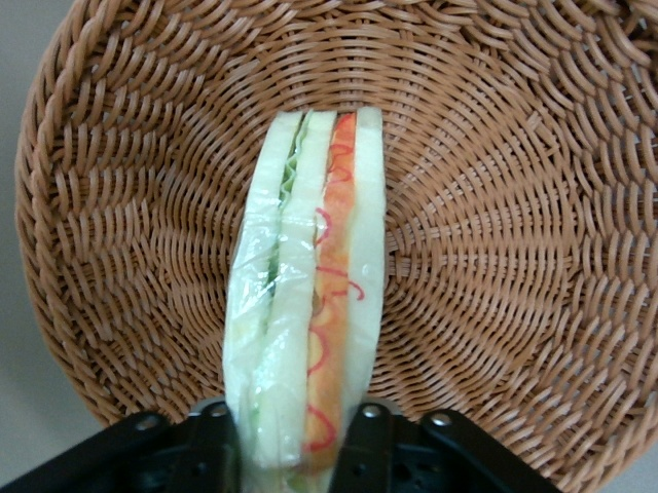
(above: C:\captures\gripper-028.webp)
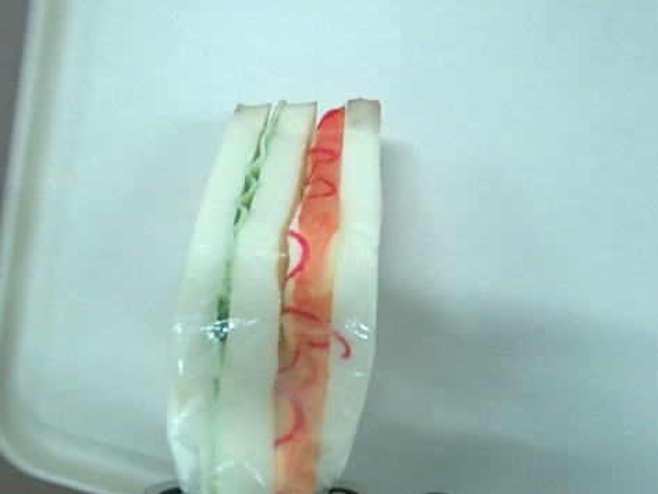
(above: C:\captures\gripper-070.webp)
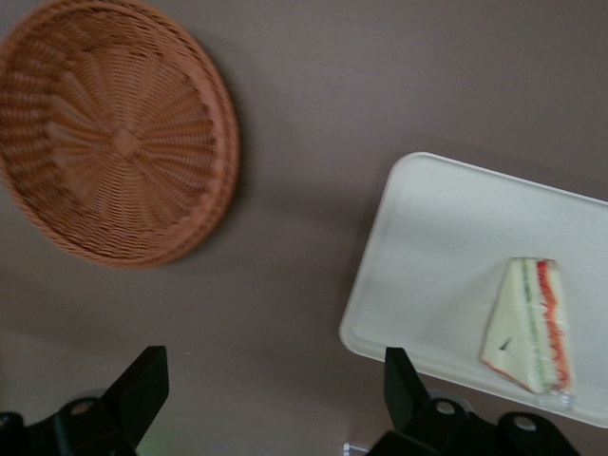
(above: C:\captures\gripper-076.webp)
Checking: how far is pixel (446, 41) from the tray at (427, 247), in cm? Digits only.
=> 22.0
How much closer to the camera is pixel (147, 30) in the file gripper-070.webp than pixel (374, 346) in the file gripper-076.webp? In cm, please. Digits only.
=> 26.6
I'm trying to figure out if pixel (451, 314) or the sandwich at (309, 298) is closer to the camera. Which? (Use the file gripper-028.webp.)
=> sandwich at (309, 298)
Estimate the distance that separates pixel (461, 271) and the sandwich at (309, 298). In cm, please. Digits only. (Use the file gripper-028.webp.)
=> 10.9
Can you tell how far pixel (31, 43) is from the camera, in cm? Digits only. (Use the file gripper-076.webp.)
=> 39.5
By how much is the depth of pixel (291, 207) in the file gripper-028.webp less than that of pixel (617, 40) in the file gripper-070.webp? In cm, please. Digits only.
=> 6.7
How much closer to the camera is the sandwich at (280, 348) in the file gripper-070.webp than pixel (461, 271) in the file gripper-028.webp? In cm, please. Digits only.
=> 9.0
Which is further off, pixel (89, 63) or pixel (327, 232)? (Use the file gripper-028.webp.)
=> pixel (89, 63)
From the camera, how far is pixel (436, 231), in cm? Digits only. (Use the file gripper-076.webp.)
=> 42.4
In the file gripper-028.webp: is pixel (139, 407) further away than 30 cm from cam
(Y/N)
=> N
